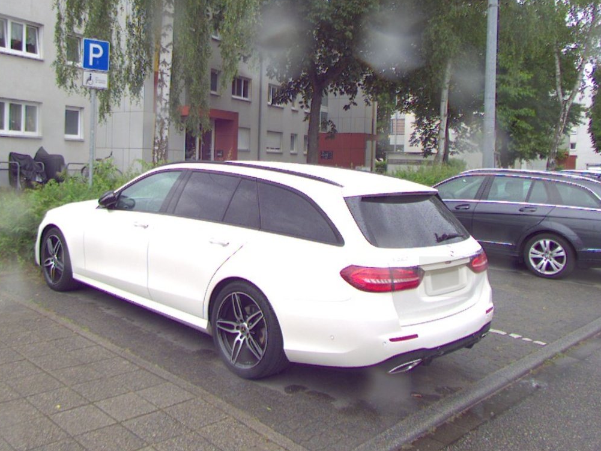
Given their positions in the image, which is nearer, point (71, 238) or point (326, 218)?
point (326, 218)

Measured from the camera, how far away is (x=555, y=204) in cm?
902

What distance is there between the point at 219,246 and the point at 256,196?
0.45 m

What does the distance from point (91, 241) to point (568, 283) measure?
6.28m

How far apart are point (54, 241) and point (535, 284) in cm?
604

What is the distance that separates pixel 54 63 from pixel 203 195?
8.24 m

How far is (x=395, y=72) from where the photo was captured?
83.1 ft

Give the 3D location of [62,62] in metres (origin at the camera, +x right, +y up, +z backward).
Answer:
(-4.77, 3.14, -11.21)

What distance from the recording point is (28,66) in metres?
18.8

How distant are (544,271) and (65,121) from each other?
1703cm

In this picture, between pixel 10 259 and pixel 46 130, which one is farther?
pixel 46 130

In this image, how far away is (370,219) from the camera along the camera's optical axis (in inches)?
155

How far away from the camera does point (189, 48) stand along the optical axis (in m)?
12.2

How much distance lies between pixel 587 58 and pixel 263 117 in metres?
16.2

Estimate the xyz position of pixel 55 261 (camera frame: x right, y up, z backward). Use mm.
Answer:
(-2655, -389, -6199)

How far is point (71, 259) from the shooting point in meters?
5.94

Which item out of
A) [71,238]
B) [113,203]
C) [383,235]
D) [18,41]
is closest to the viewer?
[383,235]

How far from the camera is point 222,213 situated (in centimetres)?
459

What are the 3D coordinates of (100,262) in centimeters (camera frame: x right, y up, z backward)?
(-192, -35, -557)

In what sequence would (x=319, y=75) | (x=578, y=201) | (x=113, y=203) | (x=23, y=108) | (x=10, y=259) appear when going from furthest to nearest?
(x=319, y=75)
(x=23, y=108)
(x=578, y=201)
(x=10, y=259)
(x=113, y=203)

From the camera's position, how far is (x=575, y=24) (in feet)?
105

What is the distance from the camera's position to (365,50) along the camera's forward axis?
81.3ft

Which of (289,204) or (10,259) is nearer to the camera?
(289,204)
